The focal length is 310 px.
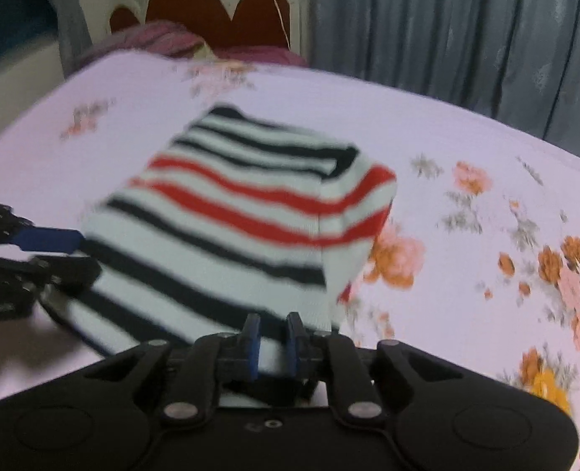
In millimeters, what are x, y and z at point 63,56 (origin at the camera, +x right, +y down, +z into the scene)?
(-1410, -1165, 1327)

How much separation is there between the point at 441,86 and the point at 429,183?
1.294 metres

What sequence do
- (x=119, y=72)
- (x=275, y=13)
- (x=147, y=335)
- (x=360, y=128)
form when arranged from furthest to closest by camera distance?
(x=275, y=13), (x=119, y=72), (x=360, y=128), (x=147, y=335)

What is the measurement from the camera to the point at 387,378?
77 millimetres

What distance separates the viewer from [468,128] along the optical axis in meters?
0.404

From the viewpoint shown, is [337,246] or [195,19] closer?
[337,246]

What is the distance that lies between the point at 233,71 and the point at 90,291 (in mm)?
483

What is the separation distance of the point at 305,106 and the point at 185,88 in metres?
0.217

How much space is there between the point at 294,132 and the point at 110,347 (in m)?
0.302

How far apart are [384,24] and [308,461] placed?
156.4 centimetres

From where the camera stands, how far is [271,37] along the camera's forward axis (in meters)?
1.384

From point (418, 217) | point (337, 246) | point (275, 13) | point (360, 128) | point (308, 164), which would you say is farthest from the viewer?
point (275, 13)

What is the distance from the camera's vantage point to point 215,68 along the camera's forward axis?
20.78 inches

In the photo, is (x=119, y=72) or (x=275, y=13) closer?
(x=119, y=72)

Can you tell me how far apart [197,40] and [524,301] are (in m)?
1.620

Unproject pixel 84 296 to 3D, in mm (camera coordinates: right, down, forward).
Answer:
(-141, 40, 177)

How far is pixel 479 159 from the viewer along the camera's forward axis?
349mm

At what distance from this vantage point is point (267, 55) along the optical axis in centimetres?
136.7

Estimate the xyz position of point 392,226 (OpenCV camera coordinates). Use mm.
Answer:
(93, -9, 269)

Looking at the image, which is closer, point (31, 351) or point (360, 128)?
point (31, 351)

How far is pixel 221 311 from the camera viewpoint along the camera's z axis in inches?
7.36

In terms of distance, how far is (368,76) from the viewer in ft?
4.470

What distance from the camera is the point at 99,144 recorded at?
0.361 meters
